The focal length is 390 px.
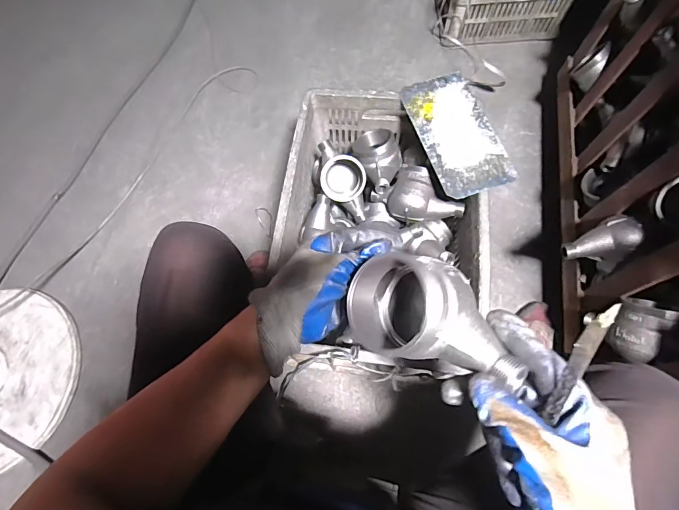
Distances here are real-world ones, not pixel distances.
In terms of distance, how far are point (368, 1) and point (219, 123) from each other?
0.583 metres

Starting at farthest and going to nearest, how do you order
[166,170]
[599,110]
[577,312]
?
[166,170] → [599,110] → [577,312]

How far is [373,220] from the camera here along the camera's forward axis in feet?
2.464

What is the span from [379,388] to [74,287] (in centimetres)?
70.7

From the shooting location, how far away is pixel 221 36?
43.51 inches

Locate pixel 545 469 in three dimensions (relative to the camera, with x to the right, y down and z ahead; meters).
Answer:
(0.116, 0.121, 0.230)

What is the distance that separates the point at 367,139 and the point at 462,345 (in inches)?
21.49

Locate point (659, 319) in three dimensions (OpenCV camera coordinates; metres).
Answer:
(0.408, 0.083, 0.532)

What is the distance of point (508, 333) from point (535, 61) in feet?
3.479

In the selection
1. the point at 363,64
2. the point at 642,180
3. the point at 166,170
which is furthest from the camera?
the point at 363,64

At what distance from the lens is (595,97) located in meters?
0.779

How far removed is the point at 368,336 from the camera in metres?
0.316

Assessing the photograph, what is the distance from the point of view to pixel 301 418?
2.497 feet

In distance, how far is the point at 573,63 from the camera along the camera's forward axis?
870 millimetres

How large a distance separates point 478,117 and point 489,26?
0.542m

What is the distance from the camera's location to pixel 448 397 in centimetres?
28.8

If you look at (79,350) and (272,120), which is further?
(272,120)

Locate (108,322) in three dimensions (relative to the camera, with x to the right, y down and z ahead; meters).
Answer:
(-0.523, 0.151, 0.836)

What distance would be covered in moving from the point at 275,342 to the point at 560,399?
0.198 meters

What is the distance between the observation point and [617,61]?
0.716 metres

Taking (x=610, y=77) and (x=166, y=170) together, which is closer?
(x=610, y=77)

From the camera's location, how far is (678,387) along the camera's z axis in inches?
14.55
